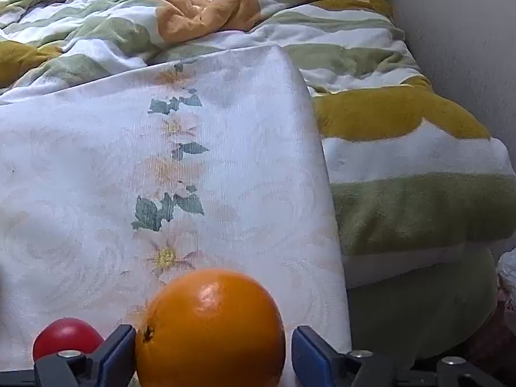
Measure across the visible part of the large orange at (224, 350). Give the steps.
Real size: about 4.4 cm
Edges: (136, 350), (285, 350)
Size in pixels = 285 - 136 = 149 px
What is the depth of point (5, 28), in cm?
79.4
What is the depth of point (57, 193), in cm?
23.0
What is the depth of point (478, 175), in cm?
36.5
